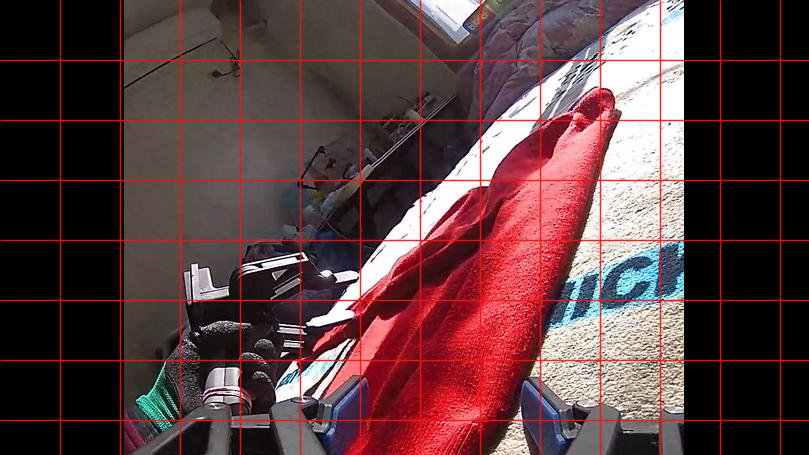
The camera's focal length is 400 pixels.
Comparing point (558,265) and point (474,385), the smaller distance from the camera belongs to point (474,385).
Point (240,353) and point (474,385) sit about 23.4 cm from each other.
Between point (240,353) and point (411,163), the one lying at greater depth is point (411,163).
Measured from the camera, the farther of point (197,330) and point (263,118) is point (263,118).
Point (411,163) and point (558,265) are 187.7 cm apart.
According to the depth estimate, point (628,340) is 13.1 cm from the camera.
